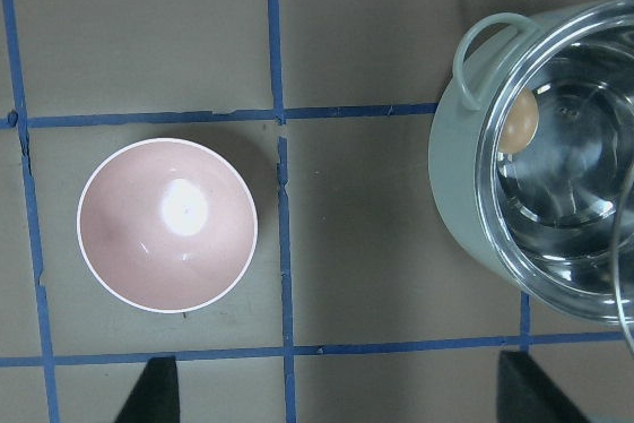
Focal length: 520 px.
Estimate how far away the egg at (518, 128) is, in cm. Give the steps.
Actual size ≈ 5.2 cm
Edge pixels: (510, 152), (532, 93)
Apparent size = √((532 - 510)² + (152 - 93)²) = 63 px
Distance from the camera = focal length × actual size / apparent size = 520 × 5.2 / 63 = 42.9 cm
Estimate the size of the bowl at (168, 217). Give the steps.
Actual size ≈ 14.7 cm
Edge pixels: (77, 225), (257, 225)
Apparent size = 257 - 77 = 180 px
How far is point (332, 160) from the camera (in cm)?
49.3
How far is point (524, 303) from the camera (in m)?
0.520
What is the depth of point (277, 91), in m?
0.481
